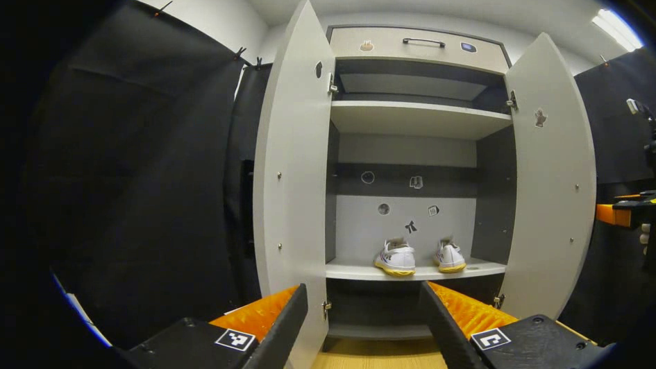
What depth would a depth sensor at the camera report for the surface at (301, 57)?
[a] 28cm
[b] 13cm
a
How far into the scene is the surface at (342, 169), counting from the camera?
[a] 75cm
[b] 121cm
a
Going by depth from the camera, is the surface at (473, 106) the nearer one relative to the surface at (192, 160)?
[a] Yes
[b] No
a
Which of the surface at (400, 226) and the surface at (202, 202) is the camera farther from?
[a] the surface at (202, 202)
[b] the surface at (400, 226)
a
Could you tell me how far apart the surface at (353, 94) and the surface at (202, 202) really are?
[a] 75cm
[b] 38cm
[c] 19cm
a
